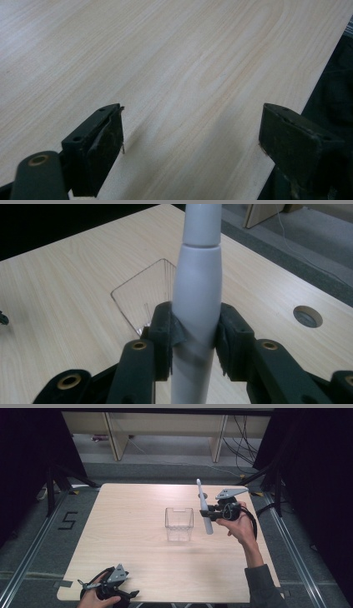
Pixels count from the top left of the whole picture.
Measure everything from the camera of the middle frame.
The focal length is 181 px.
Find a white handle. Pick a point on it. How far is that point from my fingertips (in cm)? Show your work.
Where the fingertips would meet: at (190, 317), depth ~ 11.2 cm
White handle: at (196, 300), depth ~ 8.1 cm
Ahead = object depth - fingertip depth = 8.1 - 11.2 = -3.1 cm
Right of the fingertips ~ 0.0 cm
Down from the fingertips ~ -1.0 cm
Distance = sqrt(ahead**2 + right**2 + down**2) = sqrt((-3.1)**2 + 0.0**2 + (-1.0)**2) = 3.3 cm
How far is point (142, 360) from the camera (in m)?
0.062
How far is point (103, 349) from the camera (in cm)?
29.7
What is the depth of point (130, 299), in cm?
26.0
